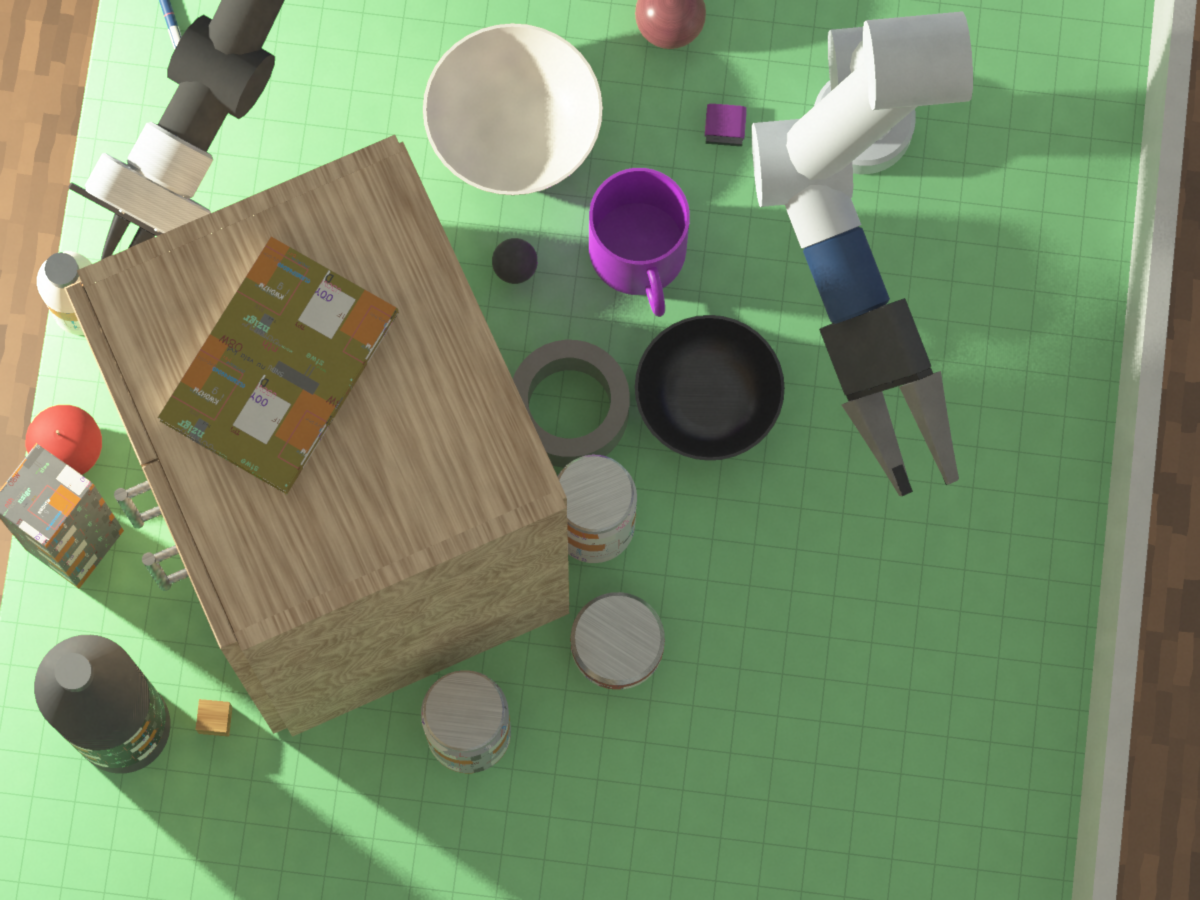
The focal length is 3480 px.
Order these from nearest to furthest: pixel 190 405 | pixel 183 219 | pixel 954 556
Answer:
1. pixel 190 405
2. pixel 183 219
3. pixel 954 556

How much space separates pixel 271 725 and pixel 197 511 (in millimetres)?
438

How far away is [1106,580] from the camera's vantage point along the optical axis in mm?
3145

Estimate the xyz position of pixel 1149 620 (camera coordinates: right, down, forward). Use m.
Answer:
(0.609, 0.189, 3.853)

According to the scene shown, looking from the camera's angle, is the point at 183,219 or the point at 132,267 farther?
the point at 183,219

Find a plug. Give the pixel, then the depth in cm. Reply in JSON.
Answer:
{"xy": [725, 124], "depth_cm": 326.5}

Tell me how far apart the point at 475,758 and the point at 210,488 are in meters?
0.453

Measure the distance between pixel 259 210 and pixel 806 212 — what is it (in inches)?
19.66

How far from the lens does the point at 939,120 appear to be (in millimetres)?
3280

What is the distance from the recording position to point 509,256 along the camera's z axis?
10.513ft

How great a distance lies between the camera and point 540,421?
3214mm

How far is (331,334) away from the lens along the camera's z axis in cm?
272.7

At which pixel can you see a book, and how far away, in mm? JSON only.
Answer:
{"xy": [278, 365], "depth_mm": 2722}

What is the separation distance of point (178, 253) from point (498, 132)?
1.921 feet

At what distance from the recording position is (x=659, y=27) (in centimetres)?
324.0

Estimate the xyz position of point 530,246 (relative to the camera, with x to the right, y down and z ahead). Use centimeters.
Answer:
(-6.4, -18.8, 321.7)

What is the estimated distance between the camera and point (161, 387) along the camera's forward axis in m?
2.732

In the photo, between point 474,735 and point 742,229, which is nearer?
point 474,735

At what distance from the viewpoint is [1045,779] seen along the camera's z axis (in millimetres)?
3143
